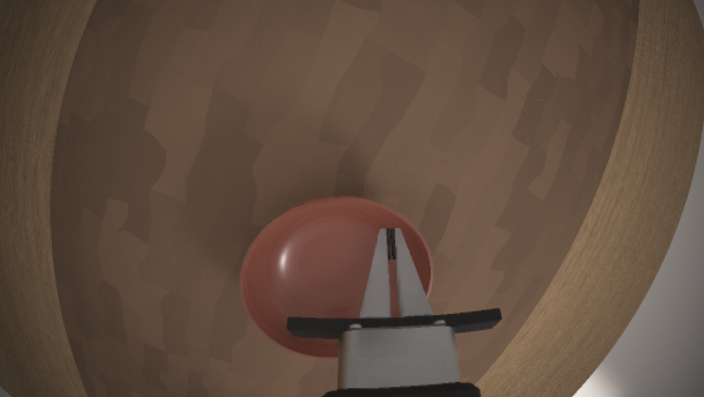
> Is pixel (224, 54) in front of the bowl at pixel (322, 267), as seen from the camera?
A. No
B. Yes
B
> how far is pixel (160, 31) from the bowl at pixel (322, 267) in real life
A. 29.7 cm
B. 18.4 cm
A
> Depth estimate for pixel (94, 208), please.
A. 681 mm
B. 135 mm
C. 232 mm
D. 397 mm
C
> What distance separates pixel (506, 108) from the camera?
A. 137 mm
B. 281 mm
B
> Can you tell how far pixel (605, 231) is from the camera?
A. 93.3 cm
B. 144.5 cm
B
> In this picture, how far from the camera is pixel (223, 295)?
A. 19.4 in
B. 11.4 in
B
